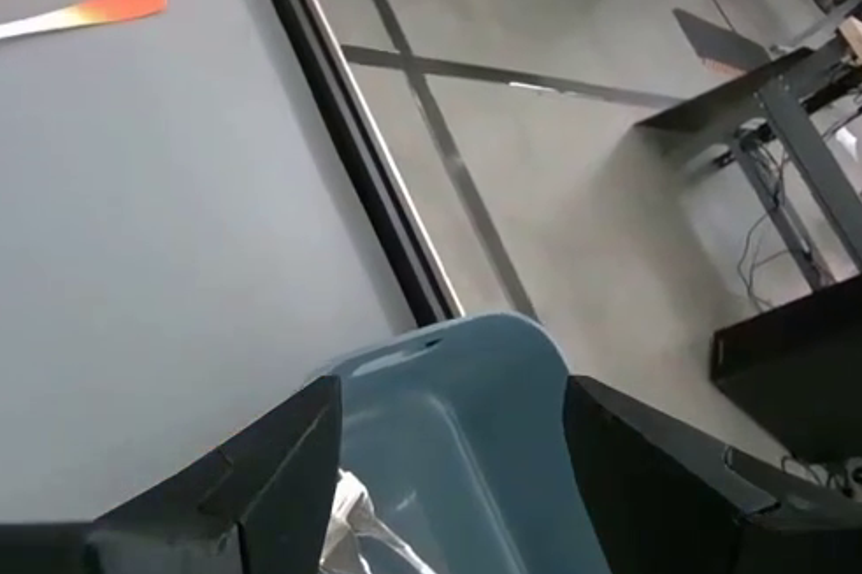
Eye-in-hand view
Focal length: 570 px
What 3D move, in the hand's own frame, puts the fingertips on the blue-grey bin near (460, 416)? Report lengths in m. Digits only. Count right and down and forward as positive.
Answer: (0.014, 0.104, 0.166)
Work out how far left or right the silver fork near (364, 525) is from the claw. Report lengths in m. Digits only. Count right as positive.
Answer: -0.032
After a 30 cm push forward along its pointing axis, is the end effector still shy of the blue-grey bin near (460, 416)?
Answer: No.
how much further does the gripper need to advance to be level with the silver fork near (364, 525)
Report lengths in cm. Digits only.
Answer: 10.1
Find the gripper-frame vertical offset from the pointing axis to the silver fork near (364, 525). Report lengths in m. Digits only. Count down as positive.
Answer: 0.119
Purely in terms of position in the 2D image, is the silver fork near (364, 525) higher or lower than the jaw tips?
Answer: Lower.
